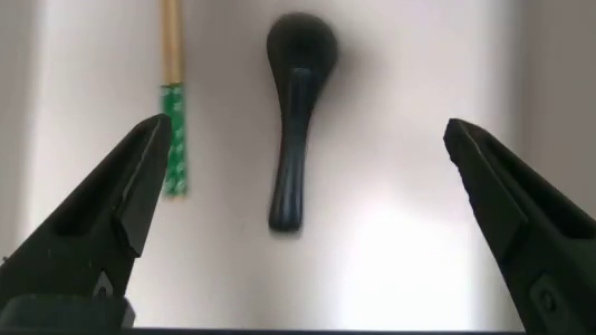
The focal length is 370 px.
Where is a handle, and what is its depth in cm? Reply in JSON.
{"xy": [287, 204], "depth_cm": 23.6}
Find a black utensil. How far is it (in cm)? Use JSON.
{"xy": [301, 44], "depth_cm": 22.8}
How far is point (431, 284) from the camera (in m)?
0.247
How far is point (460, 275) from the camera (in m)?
0.247
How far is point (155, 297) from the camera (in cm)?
24.9
